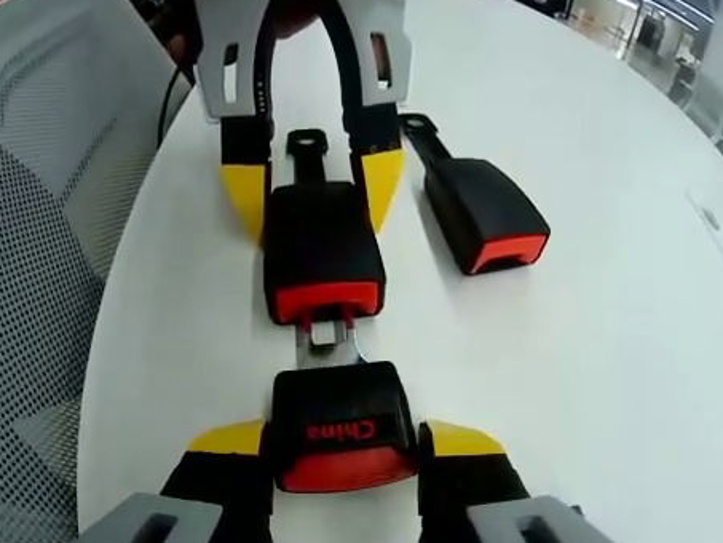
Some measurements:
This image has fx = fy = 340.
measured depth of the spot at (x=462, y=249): 0.172m
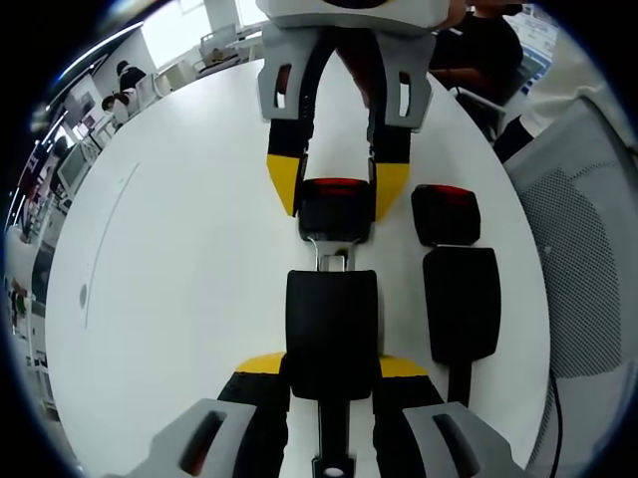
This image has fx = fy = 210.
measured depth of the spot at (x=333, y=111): 0.224m
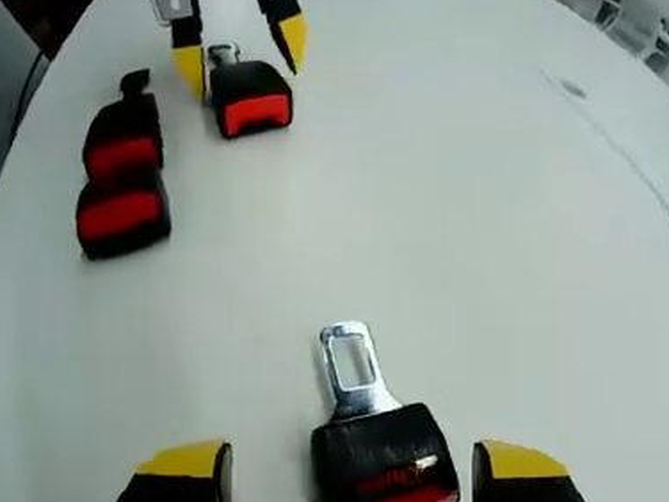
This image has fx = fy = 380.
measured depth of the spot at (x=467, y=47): 0.431m
